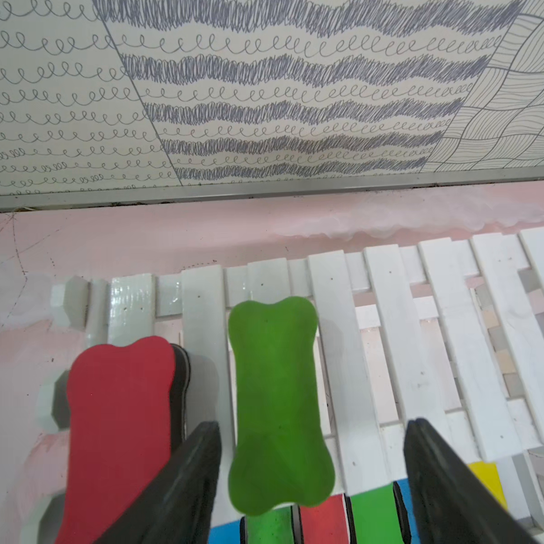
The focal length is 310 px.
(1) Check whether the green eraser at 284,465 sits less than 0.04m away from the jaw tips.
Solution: Yes.
